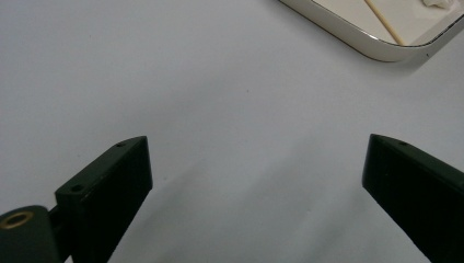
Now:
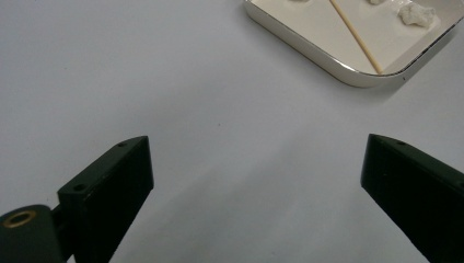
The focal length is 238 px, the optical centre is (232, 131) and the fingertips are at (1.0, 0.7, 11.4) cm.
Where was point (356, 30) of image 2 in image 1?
[379, 9]
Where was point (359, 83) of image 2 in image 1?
[384, 58]
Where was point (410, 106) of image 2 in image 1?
[435, 80]
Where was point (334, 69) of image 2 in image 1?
[360, 43]
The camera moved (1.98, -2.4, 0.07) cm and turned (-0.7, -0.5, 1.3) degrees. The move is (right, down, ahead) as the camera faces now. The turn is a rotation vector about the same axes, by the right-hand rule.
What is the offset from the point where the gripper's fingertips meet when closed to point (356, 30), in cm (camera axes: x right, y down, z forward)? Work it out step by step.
Match in image 1: (379, 9)
Lens distortion: small
Corrected for the turn = (379, 9) rotated by (0.7, 0.5, -1.3) degrees = (380, 1)
Shift in y = 1 - 30 = -29 px
Pixels from centre = 1 - 131 = -130 px
Depth = (focal length × move down - pixels from centre × move ahead) / shift = (238 × (-2.4) - (-130) × 0.07) / (-29) = (-571.2 - (-9.1)) / (-29) = -562.1 / (-29) = 19.4 cm
Right of the camera ≈ 10.3 cm
Down from the camera ≈ -8.4 cm
Offset = (right, down, depth) - fingertips = (10.3, -8.4, 19.4) - (1.0, 0.7, 11.4) = (9.3, -9.1, 8.0) cm
Would the fingertips close on that exact spot? no
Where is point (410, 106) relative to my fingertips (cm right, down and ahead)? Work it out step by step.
Match in image 1: (435, 80)
Lens distortion: small
Corrected for the turn = (435, 80) rotated by (0.7, 0.5, -1.3) degrees = (438, 72)
Shift in y = 72 - 106 = -34 px
Pixels from centre = 72 - 131 = -59 px
Depth = (focal length × move down - pixels from centre × move ahead) / shift = (238 × (-2.4) - (-59) × 0.07) / (-34) = (-571.2 - (-4.13)) / (-34) = -567.07 / (-34) = 16.7 cm
Right of the camera ≈ 12.7 cm
Down from the camera ≈ -1.8 cm
Offset = (right, down, depth) - fingertips = (12.7, -1.8, 16.7) - (1.0, 0.7, 11.4) = (11.7, -2.5, 5.3) cm
Would the fingertips close on that exact spot? no
